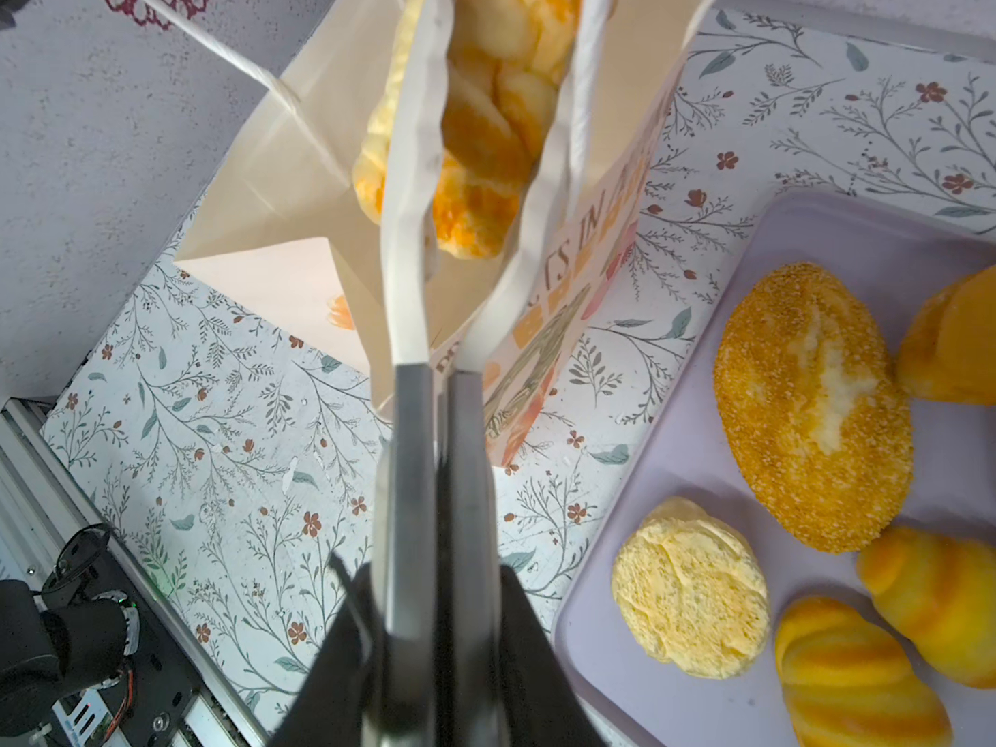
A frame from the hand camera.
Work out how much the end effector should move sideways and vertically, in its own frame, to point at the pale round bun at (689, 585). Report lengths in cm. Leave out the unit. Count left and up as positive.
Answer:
-14.8, -15.5
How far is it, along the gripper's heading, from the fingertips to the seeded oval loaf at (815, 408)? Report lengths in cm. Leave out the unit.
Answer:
15.5
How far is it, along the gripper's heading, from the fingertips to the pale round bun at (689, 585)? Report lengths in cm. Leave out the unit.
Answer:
11.1
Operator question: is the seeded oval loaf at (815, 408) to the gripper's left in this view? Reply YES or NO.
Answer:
NO
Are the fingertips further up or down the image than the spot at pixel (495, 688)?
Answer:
up
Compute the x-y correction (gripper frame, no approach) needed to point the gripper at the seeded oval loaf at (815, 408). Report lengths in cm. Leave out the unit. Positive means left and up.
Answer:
-22.3, -7.0
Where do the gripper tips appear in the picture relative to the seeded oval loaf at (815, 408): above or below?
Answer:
below
